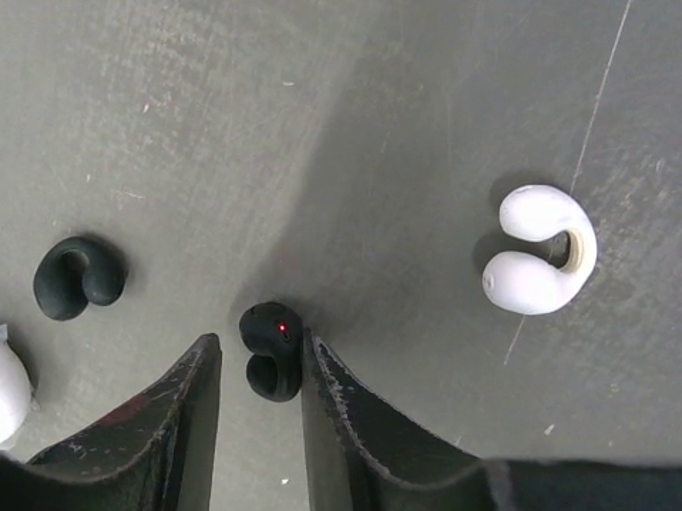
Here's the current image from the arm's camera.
Query: I'm curious how wide the small glossy black earbud at (80,272) is.
Options: 0.173 metres | 0.050 metres | 0.026 metres | 0.093 metres
Result: 0.026 metres
